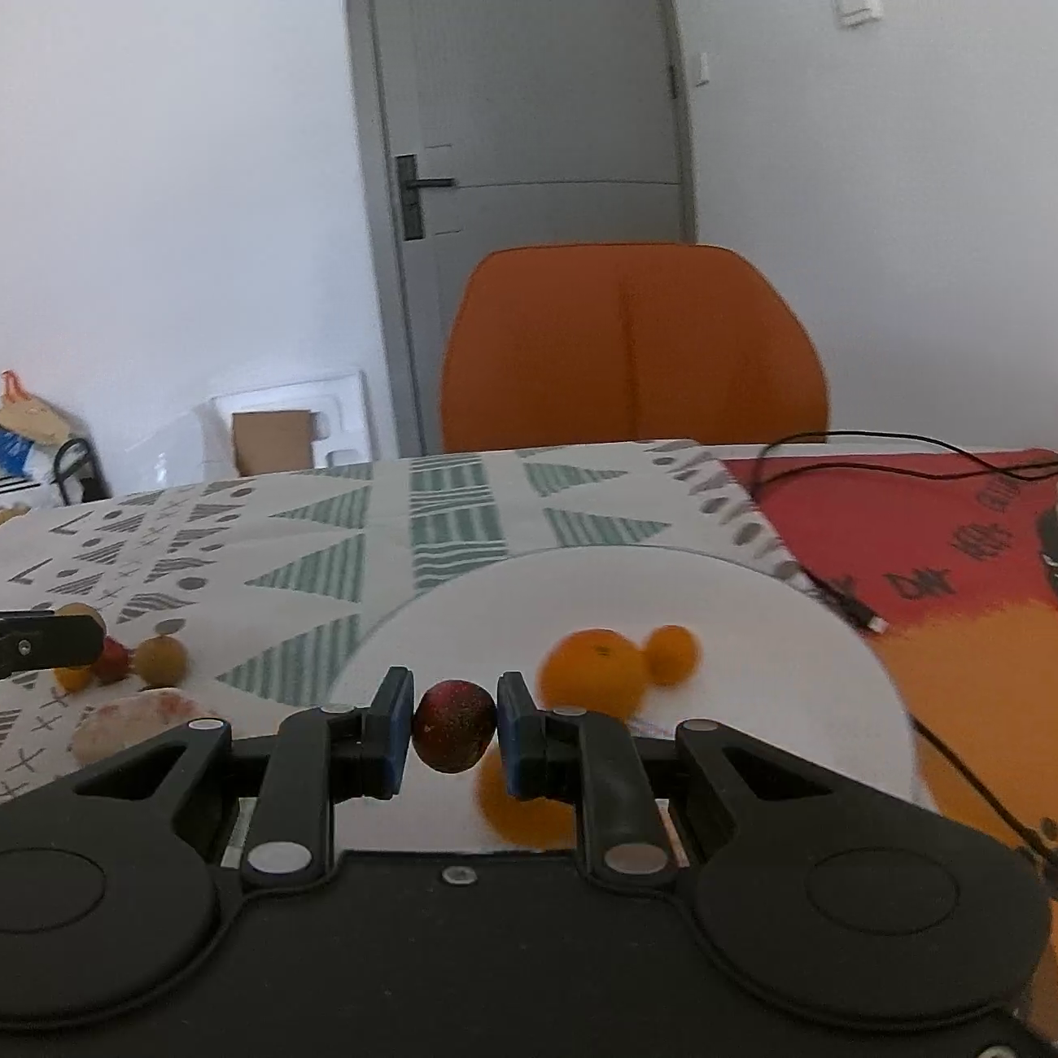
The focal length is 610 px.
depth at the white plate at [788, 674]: 21.0cm
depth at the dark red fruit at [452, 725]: 11.6cm
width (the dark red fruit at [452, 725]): 1.6cm
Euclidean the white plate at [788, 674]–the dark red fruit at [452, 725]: 16.1cm
